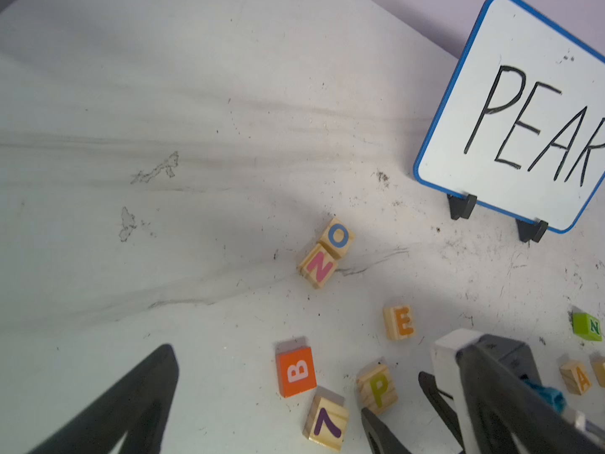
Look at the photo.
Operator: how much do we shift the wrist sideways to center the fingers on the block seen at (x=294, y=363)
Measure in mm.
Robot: left 24
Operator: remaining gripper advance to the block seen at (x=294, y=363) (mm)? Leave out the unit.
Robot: 93
